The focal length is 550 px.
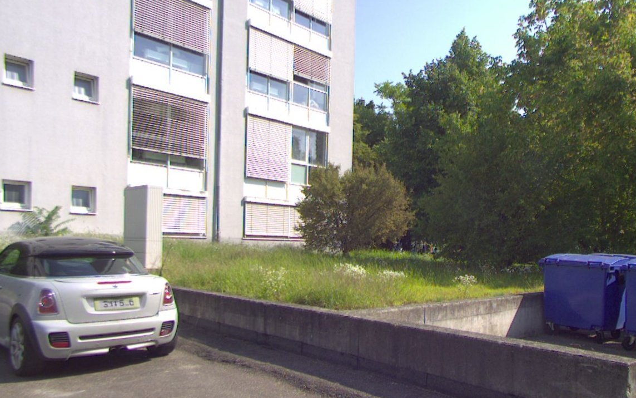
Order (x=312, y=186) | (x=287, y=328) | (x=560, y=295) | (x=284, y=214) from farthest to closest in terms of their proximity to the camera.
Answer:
(x=284, y=214) → (x=312, y=186) → (x=560, y=295) → (x=287, y=328)

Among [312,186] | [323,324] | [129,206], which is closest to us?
[323,324]

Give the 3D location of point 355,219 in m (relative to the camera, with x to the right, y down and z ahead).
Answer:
(1.26, 0.67, 18.19)

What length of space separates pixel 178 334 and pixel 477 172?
9.88m

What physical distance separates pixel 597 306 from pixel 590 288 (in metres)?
0.29

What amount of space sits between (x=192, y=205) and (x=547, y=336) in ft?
42.8

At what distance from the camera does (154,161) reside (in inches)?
720

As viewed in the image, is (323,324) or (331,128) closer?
(323,324)

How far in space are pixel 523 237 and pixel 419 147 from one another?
56.1 feet

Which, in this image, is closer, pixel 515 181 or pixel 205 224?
pixel 515 181

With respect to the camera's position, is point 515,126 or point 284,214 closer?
point 515,126

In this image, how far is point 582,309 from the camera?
833cm

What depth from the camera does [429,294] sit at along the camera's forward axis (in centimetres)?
807

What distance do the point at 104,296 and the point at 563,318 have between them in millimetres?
6822

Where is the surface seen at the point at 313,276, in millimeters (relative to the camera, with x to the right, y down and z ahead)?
(-54, 1166, 8614)

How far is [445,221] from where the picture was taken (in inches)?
596

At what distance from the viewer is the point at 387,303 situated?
6.93 meters

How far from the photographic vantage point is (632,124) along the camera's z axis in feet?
37.1

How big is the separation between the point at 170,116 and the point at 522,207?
11210mm

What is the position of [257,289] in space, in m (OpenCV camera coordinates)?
(-0.85, 1.25, 7.96)

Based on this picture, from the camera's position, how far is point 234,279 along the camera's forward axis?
8.71m

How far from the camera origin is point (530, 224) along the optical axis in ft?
43.0

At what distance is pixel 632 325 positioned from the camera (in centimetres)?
769
